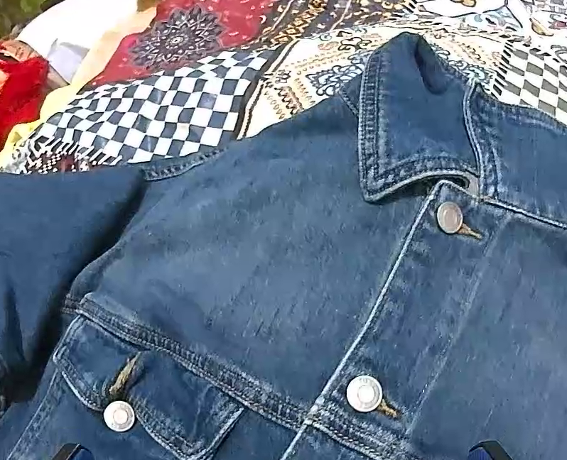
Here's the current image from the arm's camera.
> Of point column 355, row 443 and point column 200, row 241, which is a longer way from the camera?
point column 200, row 241
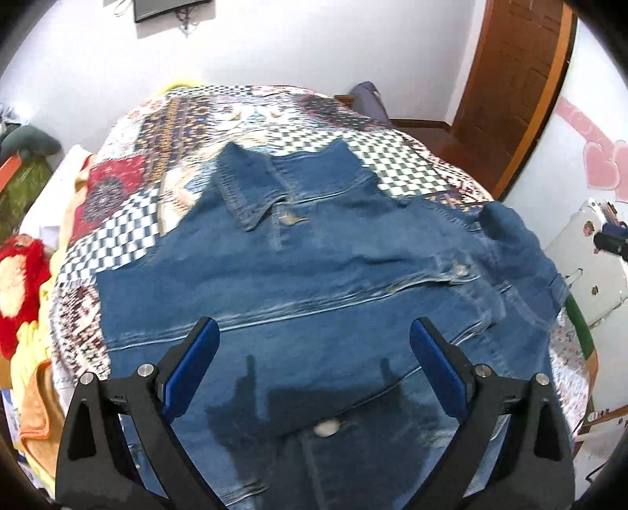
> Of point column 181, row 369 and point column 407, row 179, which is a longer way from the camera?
point column 407, row 179
